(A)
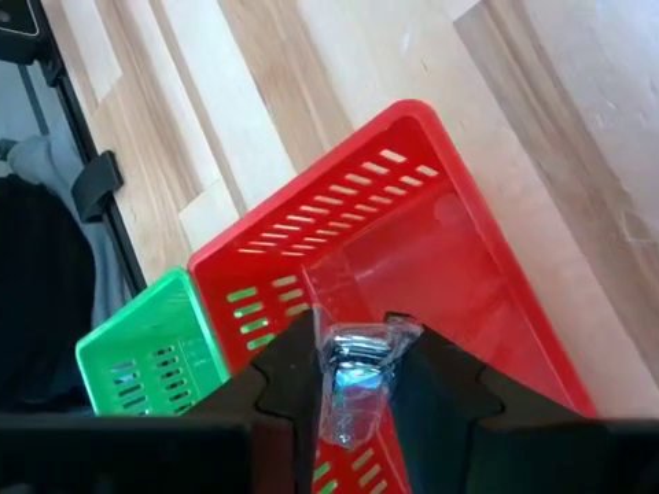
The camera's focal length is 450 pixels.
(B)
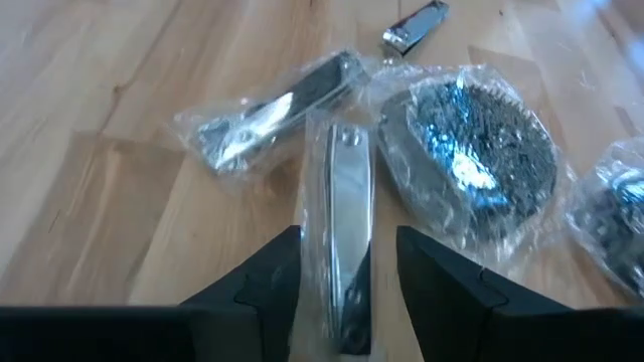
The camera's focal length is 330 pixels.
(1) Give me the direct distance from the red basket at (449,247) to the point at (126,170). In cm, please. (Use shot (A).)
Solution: about 21.6 centimeters
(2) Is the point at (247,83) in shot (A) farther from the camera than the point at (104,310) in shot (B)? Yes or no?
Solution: yes
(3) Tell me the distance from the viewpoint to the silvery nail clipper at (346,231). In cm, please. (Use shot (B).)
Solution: about 10.9 centimeters
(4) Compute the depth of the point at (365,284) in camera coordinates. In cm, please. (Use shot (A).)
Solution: about 19.6 centimeters
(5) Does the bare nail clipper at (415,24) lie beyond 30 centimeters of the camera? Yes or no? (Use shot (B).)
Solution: no
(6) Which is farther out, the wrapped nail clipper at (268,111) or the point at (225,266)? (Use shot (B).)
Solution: the wrapped nail clipper at (268,111)
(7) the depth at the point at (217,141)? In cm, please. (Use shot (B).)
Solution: about 12.2 centimeters
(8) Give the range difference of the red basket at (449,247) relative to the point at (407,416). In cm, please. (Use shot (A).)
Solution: about 8.8 centimeters
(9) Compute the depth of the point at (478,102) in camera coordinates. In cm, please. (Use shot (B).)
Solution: about 15.0 centimeters
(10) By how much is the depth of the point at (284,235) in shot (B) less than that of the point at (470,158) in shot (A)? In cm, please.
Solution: 7.2 centimeters
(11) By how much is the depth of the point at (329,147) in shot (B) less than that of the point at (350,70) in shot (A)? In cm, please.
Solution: 6.7 centimeters
